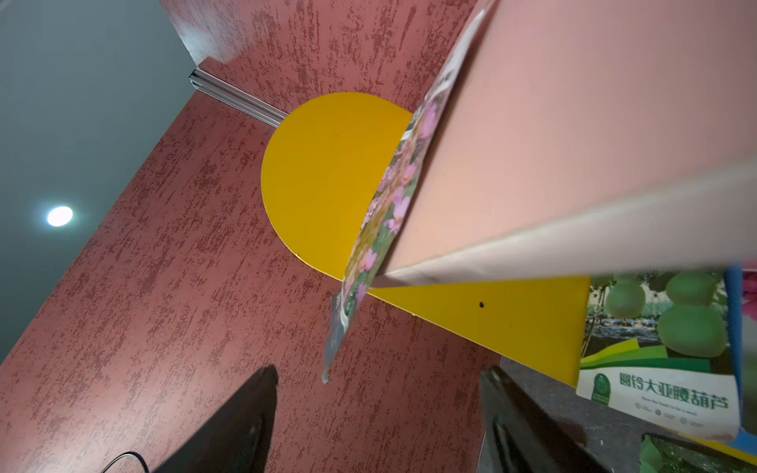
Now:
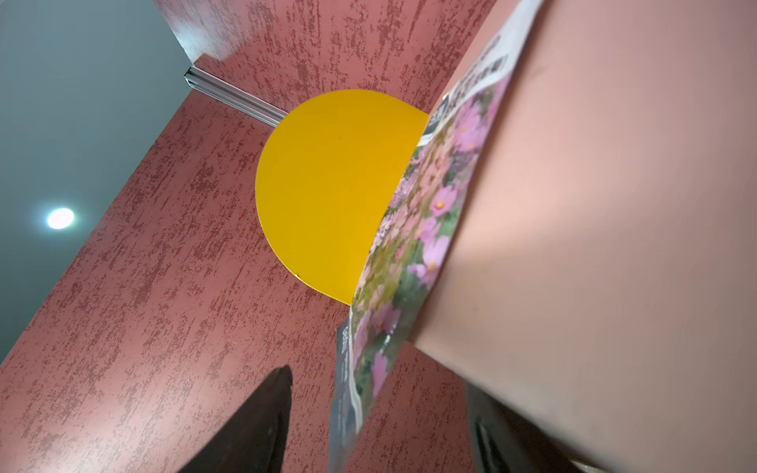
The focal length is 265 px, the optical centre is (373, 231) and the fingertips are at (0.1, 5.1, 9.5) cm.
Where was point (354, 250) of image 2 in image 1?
[346, 231]
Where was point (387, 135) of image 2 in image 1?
[378, 133]
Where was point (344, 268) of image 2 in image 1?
[338, 249]
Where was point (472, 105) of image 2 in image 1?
[432, 105]
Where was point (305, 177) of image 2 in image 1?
[305, 169]
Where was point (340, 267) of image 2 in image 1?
[335, 248]
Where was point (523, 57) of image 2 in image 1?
[462, 71]
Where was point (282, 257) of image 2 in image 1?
[286, 241]
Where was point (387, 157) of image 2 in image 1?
[376, 151]
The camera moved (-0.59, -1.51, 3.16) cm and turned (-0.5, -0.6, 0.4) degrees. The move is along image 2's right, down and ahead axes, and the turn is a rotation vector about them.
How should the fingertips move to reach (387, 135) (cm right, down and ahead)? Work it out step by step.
Match in image 1: (378, 133)
Lens distortion: small
Corrected for the turn = (378, 133) rotated by (0.5, 0.6, -0.4) degrees = (380, 130)
Shift in x = 380 - 387 = -7 px, too small to triangulate
Depth by eye: about 26.8 cm
Right of the camera: about 1.4 cm
Down from the camera: about -9.0 cm
From the fingertips = (right, down, depth) - fingertips = (1.4, -9.0, 26.8) - (0.1, 5.1, 9.5) = (1.3, -14.1, 17.3) cm
If I closed now, would that point be between the fingertips? no
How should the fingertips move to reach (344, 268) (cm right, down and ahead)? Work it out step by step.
Match in image 1: (338, 249)
Lens distortion: small, but non-square pixels can throw off triangulation
Depth by eye: about 23.4 cm
Right of the camera: about -2.6 cm
Down from the camera: about 3.0 cm
From the fingertips = (right, down, depth) - fingertips = (-2.6, 3.0, 23.4) - (0.1, 5.1, 9.5) = (-2.7, -2.1, 13.9) cm
If I closed now, would that point be between the fingertips? no
